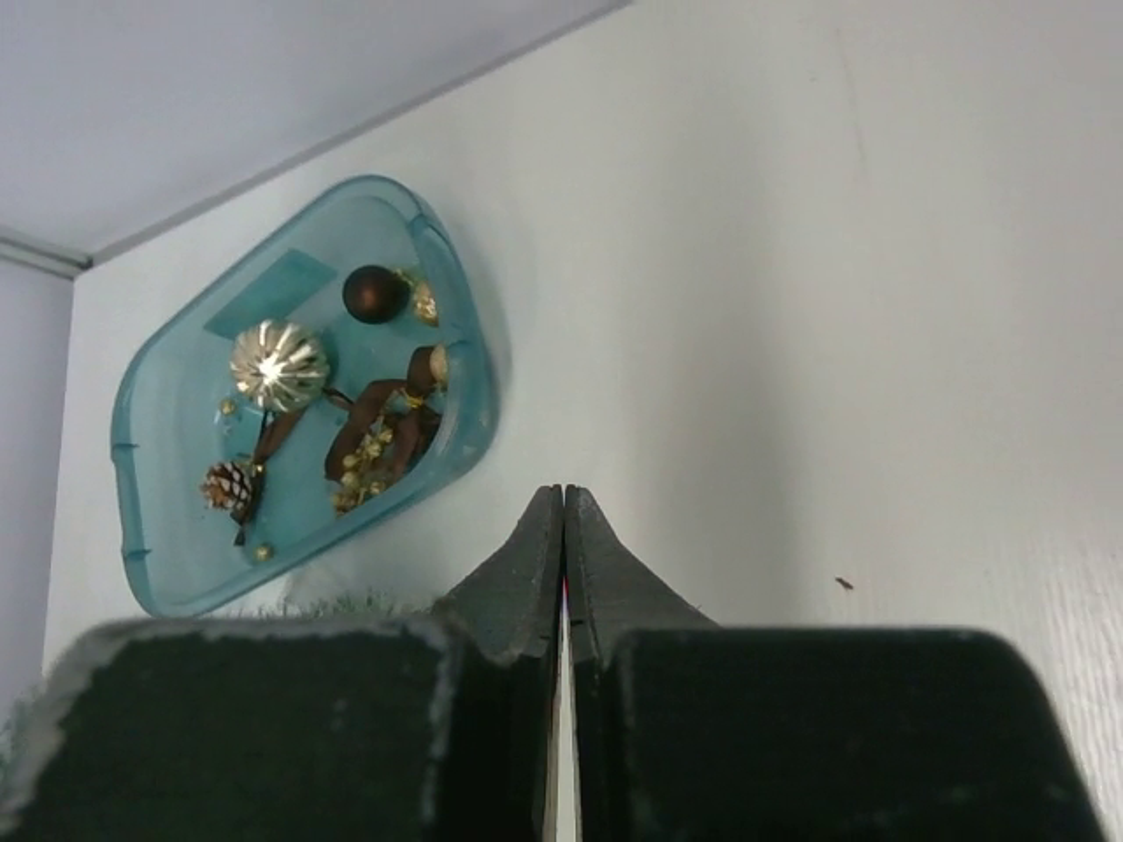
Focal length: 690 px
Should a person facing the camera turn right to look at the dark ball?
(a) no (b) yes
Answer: (b) yes
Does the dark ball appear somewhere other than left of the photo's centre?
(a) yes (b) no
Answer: (b) no
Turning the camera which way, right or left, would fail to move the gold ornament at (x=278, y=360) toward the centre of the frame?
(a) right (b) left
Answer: (a) right
